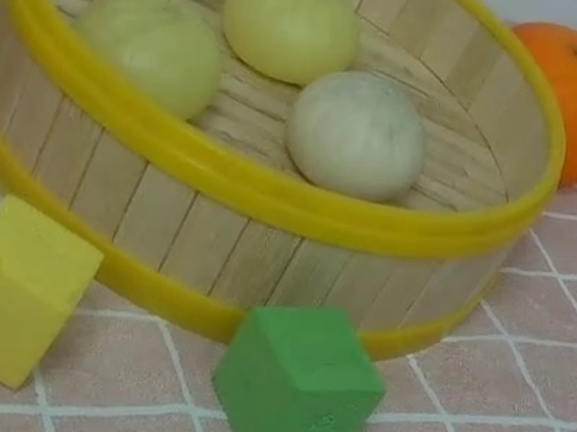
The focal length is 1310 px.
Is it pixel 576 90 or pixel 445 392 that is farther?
pixel 576 90

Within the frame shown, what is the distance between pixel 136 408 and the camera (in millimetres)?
395

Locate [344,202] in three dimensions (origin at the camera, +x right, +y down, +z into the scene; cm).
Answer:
(1.7, -0.4, 40.5)

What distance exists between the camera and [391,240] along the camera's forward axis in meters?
0.41

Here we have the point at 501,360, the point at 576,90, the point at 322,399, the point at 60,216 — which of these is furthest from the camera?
the point at 576,90

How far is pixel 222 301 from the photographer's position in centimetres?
42.4

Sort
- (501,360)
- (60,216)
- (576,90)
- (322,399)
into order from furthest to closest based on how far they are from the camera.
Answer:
(576,90), (501,360), (60,216), (322,399)

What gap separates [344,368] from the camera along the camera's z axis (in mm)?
396

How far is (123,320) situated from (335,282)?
7.0 cm

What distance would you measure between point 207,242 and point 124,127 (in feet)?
0.15

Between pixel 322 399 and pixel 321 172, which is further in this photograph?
pixel 321 172

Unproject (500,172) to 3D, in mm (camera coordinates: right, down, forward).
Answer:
(83, -17, 523)

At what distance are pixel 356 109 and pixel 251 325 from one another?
9.2 cm

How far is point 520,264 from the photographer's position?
1.828 feet

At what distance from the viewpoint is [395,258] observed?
1.384 feet

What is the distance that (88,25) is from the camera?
0.44 metres

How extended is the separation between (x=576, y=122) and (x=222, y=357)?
9.10 inches

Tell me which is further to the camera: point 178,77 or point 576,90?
point 576,90

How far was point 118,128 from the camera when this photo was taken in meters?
0.40

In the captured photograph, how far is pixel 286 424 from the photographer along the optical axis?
390 mm

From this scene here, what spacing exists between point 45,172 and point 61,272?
65 millimetres

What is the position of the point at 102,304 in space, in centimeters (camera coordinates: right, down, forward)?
(-6.0, 2.9, 42.3)

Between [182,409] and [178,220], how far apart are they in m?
0.06
